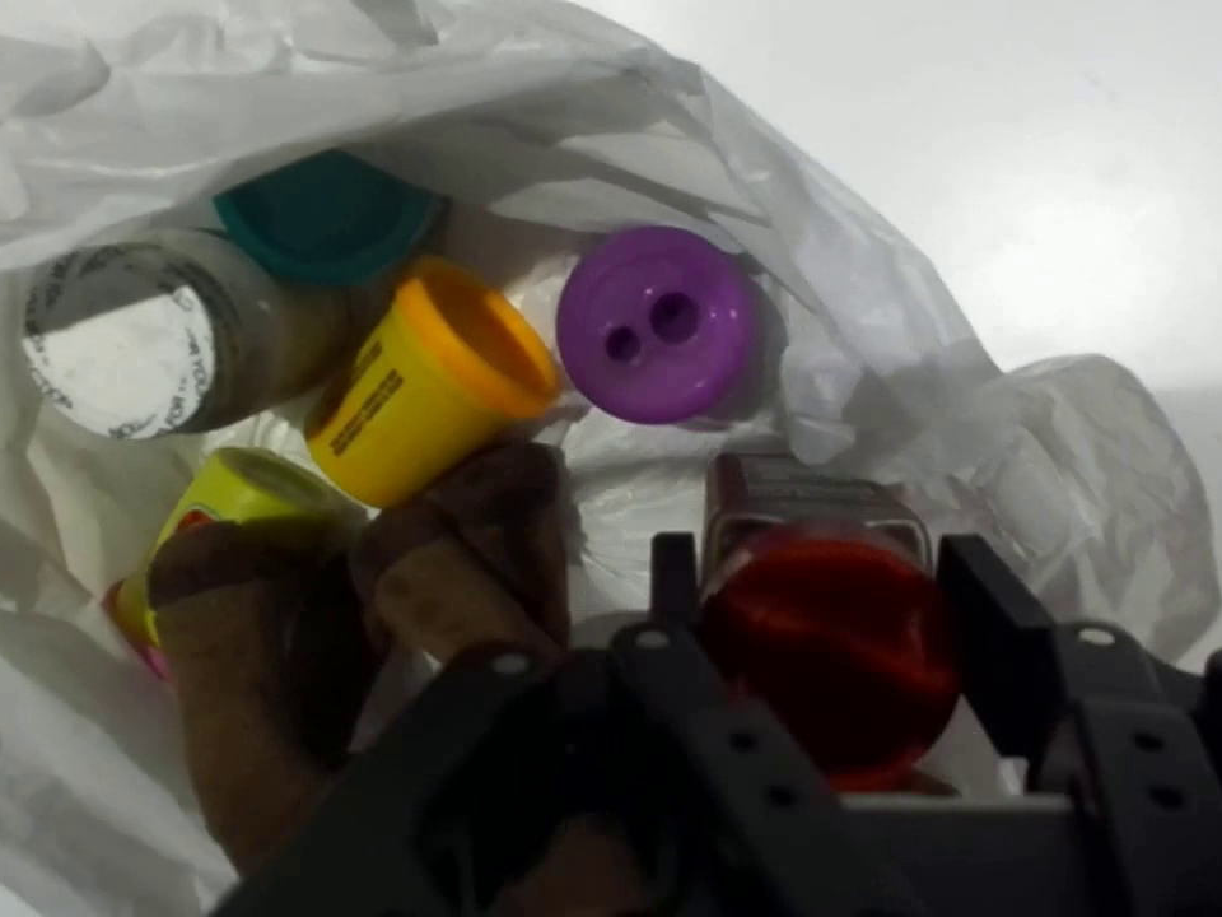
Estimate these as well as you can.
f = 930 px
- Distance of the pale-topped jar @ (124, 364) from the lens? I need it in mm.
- approx. 188 millimeters
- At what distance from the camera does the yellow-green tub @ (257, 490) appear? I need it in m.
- approx. 0.247 meters
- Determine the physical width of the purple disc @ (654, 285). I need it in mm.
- approx. 46 millimeters
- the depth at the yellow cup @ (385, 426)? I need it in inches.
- approx. 9.2 inches
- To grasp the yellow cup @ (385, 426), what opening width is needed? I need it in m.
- approx. 0.041 meters
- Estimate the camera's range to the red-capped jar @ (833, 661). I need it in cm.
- approx. 15.1 centimeters
